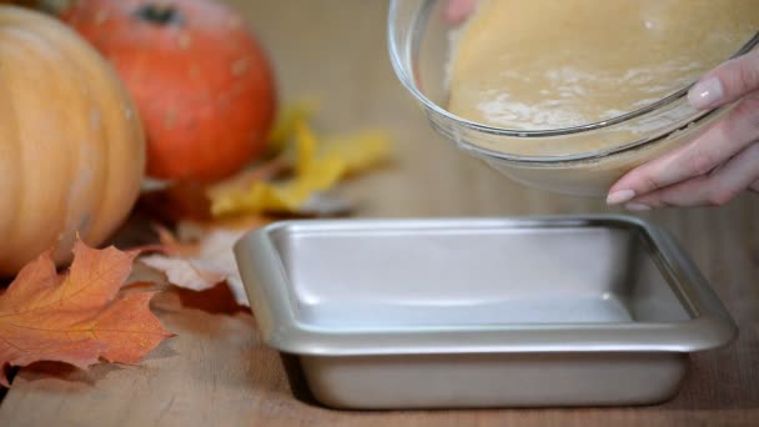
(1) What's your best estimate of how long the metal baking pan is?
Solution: 23.7 cm.
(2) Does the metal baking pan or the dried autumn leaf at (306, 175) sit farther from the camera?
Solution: The dried autumn leaf.
